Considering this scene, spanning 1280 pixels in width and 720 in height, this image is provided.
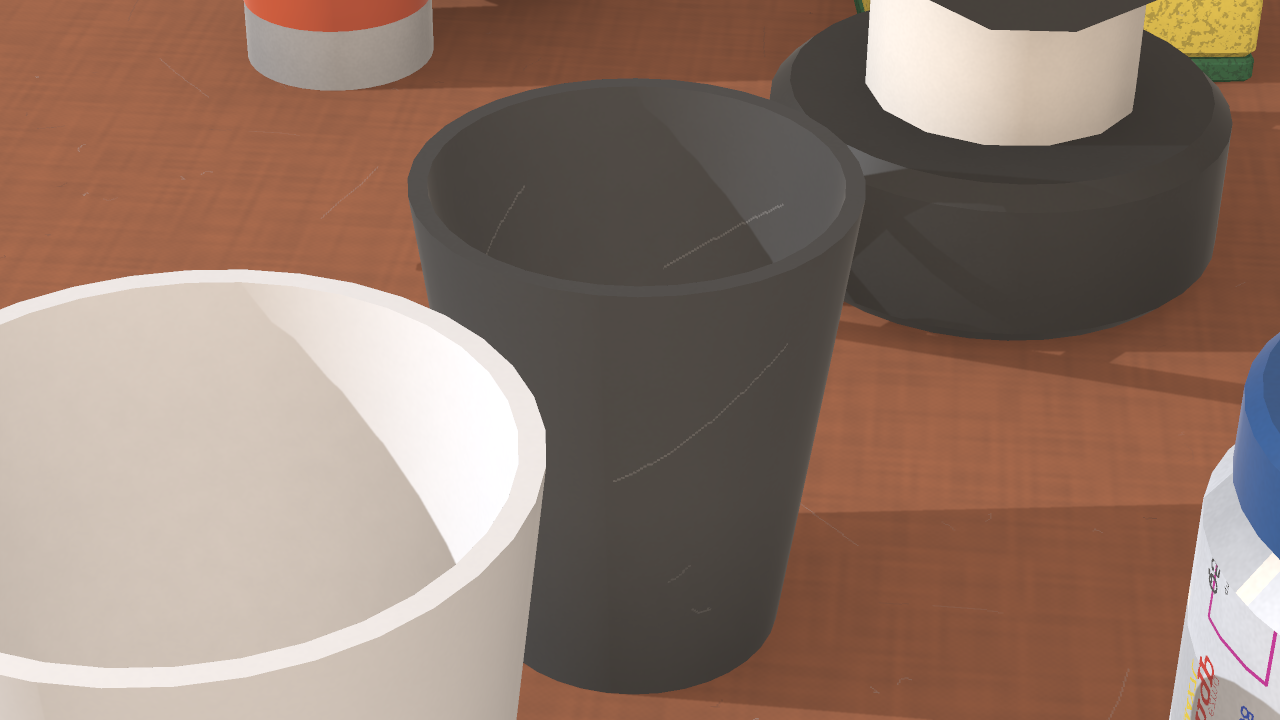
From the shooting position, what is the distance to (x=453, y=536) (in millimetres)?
307

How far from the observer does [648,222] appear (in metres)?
0.429

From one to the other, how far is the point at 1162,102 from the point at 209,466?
0.867 ft

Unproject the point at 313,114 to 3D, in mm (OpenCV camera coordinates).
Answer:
(-75, -56, 588)

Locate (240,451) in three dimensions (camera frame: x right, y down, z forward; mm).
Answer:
(-49, 11, 317)

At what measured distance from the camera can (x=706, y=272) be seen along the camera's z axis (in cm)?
43.0

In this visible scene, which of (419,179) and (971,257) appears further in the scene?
(971,257)

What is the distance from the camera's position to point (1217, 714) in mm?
327

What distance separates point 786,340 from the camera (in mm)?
379

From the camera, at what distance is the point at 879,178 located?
496 mm

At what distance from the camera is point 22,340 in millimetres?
301

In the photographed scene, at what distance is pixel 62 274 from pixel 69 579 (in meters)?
0.219

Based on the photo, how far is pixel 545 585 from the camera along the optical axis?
40.5 cm

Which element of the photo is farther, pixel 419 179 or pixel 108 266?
pixel 108 266

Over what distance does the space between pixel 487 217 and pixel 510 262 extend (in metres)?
0.010

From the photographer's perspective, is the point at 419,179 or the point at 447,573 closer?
the point at 447,573

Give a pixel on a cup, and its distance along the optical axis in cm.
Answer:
(650,368), 37.2 cm

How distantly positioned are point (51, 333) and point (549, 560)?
0.384 ft
